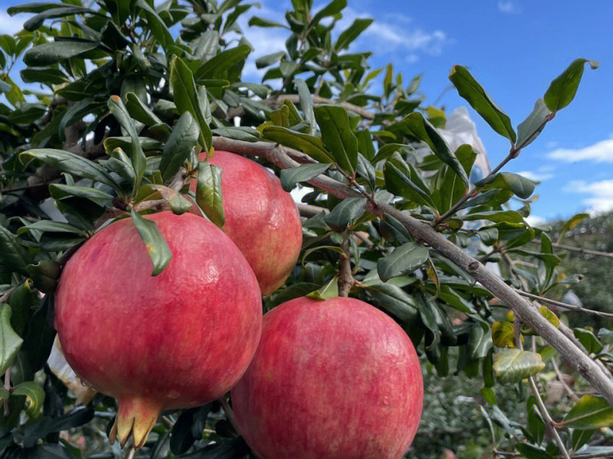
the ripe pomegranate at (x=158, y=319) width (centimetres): 9.0
